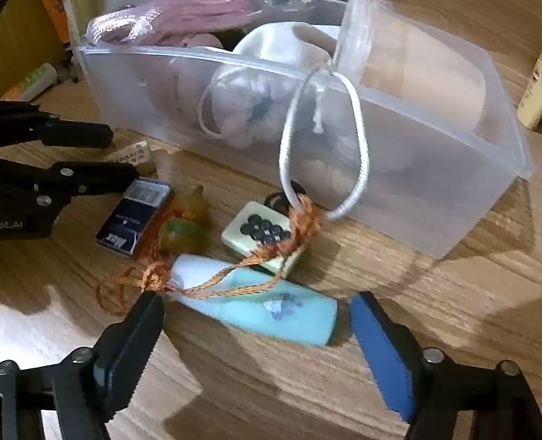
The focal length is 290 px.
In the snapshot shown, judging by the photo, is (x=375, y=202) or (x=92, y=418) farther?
(x=375, y=202)

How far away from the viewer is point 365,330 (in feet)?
0.319

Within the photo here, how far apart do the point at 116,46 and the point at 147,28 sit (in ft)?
0.079

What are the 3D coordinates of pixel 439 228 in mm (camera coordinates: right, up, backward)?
(78, -4, -119)

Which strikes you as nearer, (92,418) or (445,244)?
(92,418)

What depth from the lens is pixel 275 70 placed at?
101 millimetres

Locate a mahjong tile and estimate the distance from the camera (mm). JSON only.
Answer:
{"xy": [262, 233], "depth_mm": 126}

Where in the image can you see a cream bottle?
(541,84)

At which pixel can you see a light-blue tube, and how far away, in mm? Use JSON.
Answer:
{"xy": [260, 306], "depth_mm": 109}

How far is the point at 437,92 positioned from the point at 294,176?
82 millimetres

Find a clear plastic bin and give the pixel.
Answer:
(425, 153)

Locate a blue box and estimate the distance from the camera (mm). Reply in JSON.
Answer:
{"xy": [135, 217], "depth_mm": 143}

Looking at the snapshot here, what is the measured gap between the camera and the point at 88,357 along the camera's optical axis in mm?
64

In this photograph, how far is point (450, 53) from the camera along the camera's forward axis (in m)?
0.092

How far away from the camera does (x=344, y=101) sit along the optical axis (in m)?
0.096

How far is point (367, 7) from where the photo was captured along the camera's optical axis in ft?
0.283

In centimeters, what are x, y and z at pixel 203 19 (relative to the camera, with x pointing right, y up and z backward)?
(-4.1, 12.6, -14.8)

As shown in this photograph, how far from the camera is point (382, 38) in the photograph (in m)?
0.086

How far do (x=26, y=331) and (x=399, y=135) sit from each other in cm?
20.1

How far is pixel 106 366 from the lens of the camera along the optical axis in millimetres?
62

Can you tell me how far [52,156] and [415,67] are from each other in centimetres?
26.1

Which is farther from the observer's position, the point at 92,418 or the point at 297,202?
the point at 297,202
